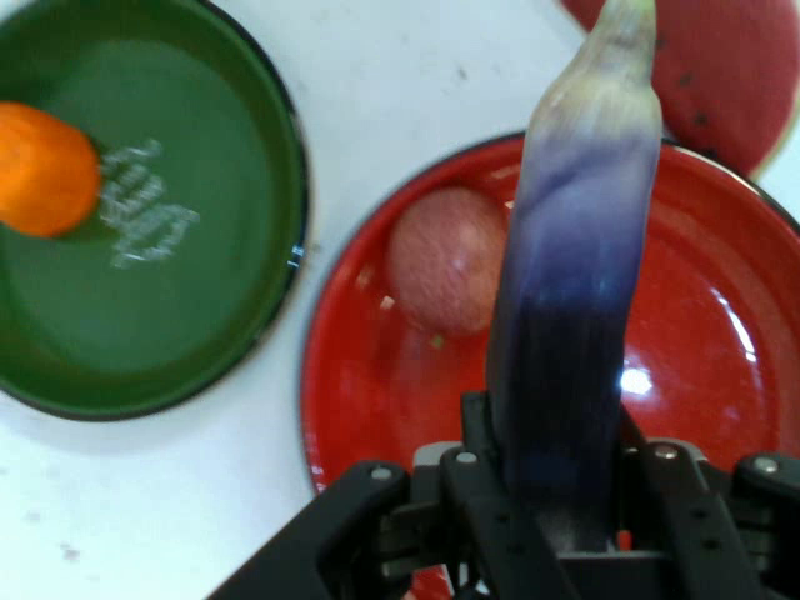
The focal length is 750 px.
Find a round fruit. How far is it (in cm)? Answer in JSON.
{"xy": [446, 255], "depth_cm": 32.6}
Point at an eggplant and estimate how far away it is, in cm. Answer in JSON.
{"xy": [580, 274], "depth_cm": 13.6}
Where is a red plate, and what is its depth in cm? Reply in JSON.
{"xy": [711, 339], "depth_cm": 35.0}
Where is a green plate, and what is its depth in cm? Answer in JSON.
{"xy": [186, 325], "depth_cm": 40.2}
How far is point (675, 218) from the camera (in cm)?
35.2
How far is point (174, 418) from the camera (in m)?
0.40
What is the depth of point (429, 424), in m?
0.37
